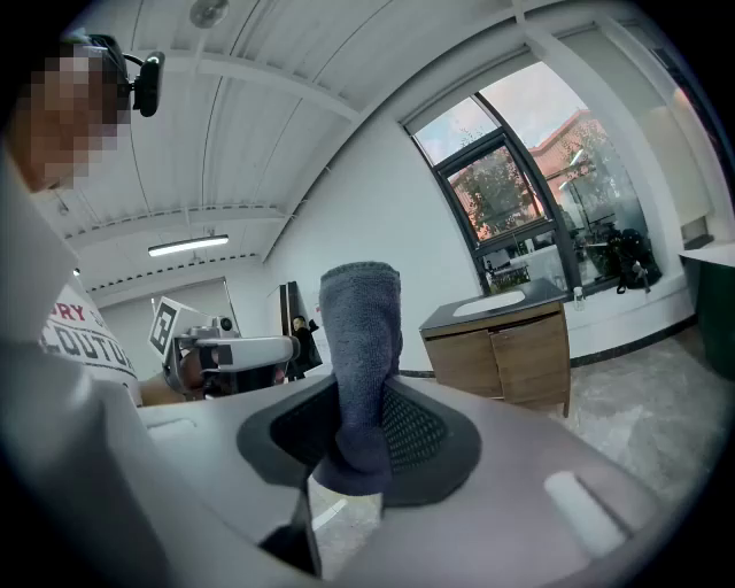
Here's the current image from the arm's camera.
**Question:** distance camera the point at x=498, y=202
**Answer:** I'd say 1193 mm.

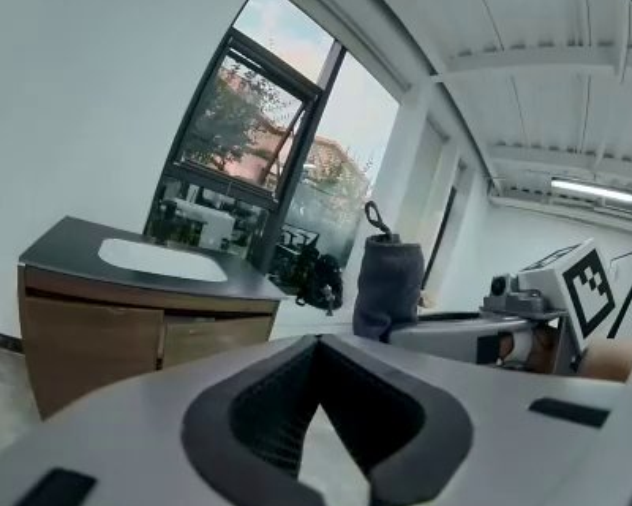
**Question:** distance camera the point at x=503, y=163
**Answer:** I'd say 2813 mm.

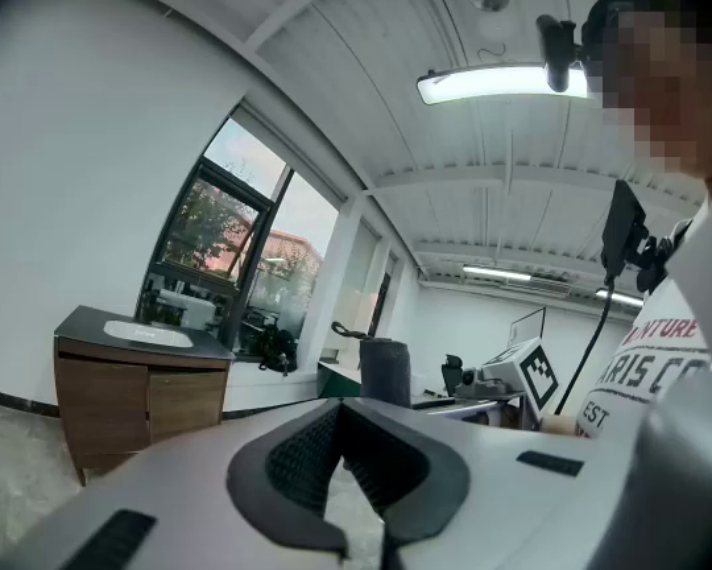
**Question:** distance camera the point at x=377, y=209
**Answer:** I'd say 2855 mm.

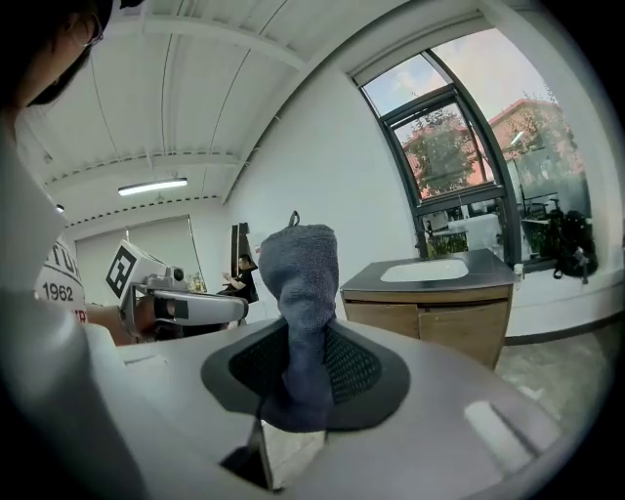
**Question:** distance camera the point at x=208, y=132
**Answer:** I'd say 1556 mm.

